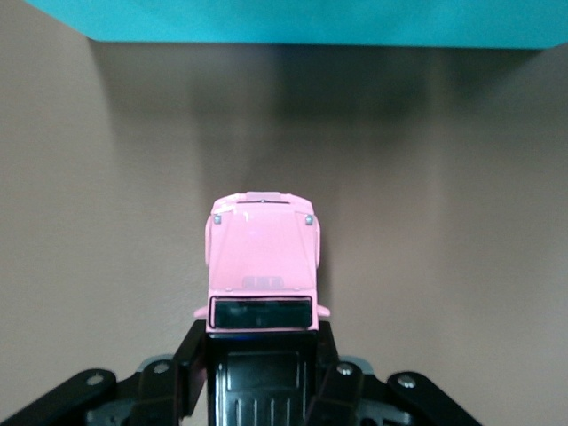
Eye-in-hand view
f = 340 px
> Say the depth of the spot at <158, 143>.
21 centimeters.
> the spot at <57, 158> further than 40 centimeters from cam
No.
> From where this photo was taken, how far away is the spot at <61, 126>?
21 centimeters.
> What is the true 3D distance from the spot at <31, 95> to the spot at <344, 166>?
20 centimeters.
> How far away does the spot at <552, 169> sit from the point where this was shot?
23 centimeters.
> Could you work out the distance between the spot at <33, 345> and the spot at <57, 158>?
12 centimeters.
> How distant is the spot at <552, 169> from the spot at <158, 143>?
26 centimeters.
